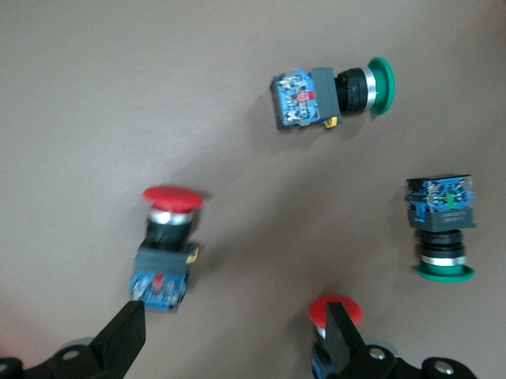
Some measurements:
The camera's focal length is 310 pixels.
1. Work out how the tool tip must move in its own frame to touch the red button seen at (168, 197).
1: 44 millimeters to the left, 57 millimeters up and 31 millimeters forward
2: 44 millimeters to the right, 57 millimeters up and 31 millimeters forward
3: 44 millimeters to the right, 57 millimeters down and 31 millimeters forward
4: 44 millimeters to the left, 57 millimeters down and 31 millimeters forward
1
